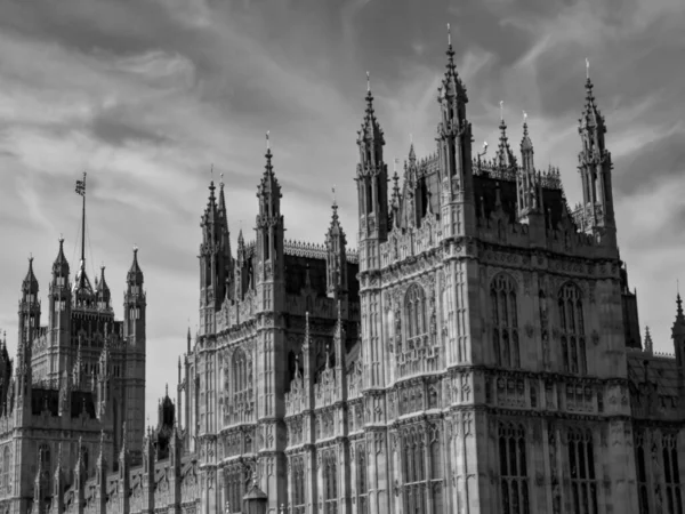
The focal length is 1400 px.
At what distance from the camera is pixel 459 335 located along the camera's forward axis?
63469 millimetres

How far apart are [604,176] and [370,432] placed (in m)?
17.0

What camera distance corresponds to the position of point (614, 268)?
68.6 m

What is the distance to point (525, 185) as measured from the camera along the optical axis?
66938 mm

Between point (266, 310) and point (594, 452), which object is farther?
point (266, 310)

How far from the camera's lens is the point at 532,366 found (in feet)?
213

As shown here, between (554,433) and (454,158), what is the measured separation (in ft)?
44.5

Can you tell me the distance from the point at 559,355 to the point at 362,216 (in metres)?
12.6

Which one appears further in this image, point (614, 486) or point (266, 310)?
point (266, 310)

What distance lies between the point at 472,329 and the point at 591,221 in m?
9.71

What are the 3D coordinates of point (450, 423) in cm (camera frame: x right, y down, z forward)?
(491, 755, 6359)

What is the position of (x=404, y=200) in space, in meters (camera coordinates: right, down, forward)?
(3.11, -2.82, 69.81)

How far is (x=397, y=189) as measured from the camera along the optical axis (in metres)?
72.7

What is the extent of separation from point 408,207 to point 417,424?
10880 millimetres

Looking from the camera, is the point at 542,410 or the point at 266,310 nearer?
the point at 542,410

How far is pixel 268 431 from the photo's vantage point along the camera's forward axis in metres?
77.8

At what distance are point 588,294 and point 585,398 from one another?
204 inches

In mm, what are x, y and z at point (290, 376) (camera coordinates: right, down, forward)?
(-2946, 6765, 79312)

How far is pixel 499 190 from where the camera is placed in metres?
68.6

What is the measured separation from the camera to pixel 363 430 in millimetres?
70062

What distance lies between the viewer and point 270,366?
78.4 meters
